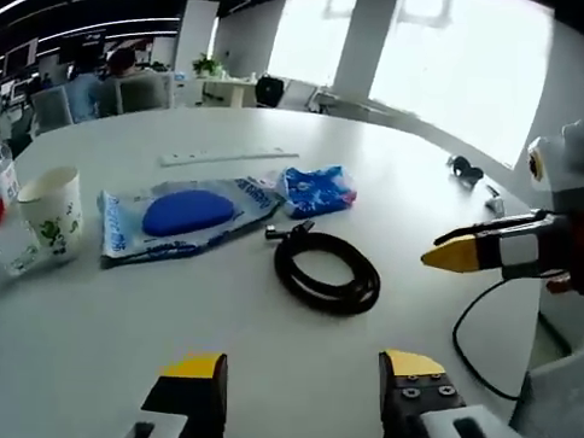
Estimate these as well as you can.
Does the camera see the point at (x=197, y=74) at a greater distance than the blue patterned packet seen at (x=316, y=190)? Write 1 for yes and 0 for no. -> 1
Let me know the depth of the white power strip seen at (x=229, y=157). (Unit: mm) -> 474 mm
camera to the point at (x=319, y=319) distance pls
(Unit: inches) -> 8.1 in
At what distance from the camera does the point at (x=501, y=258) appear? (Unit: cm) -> 14.4 cm
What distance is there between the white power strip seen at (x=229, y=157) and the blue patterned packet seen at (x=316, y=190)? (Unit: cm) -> 19.7 cm
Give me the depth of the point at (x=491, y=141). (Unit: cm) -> 168.1 cm
